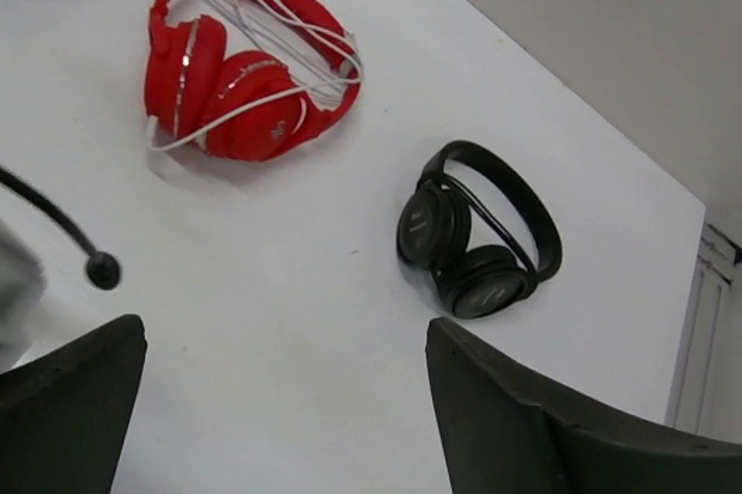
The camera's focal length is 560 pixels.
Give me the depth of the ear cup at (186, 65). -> 369 millimeters
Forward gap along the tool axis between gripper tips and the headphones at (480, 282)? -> 182 millimeters
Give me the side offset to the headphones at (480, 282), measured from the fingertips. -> Right by 142 millimeters
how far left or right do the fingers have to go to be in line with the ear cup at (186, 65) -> Left by 74 millimeters
